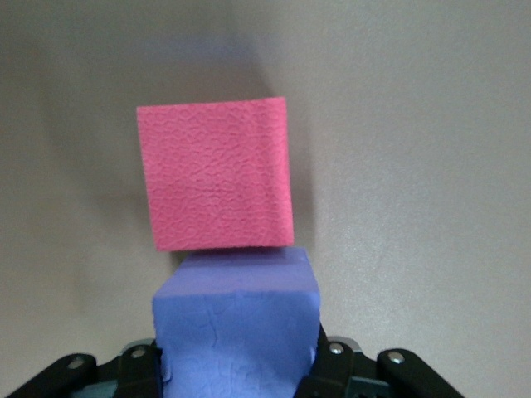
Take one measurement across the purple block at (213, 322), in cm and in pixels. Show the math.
Real span ≈ 5.9 cm
Edge pixels: (154, 322), (319, 322)
Apparent span = 319 - 154 = 165 px
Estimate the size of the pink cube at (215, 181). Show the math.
Real span ≈ 5.9 cm
Edge pixels: (211, 103), (219, 247)
Apparent span = sqrt((219 - 211)^2 + (247 - 103)^2) = 144 px
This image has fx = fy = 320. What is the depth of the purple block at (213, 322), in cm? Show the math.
Depth = focal length * real span / apparent span = 320 * 5.9 / 165 = 11.4 cm
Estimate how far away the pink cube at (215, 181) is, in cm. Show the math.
Depth = focal length * real span / apparent span = 320 * 5.9 / 144 = 13.1 cm
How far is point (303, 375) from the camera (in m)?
0.117
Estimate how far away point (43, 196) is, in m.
0.193
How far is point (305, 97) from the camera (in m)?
0.177
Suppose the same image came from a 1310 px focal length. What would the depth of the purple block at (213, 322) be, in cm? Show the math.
Depth = focal length * real span / apparent span = 1310 * 5.9 / 165 = 46.8 cm
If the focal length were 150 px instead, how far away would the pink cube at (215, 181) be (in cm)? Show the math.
Depth = focal length * real span / apparent span = 150 * 5.9 / 144 = 6.1 cm
